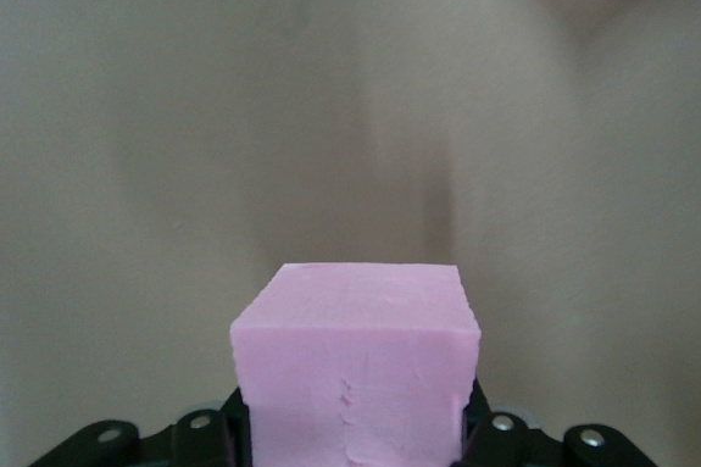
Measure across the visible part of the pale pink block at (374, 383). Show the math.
Physical size ≈ 6.2 cm
Endpoints: (239, 383), (471, 383)
Apparent size = 471 - 239 = 232 px
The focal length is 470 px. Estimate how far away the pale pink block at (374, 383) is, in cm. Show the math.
Distance = focal length · physical size / apparent size = 470 · 6.2 / 232 = 12.6 cm
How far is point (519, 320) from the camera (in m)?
0.220
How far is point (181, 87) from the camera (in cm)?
21.0
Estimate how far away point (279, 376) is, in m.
0.126
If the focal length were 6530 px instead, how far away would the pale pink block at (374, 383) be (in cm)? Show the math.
Distance = focal length · physical size / apparent size = 6530 · 6.2 / 232 = 174.5 cm
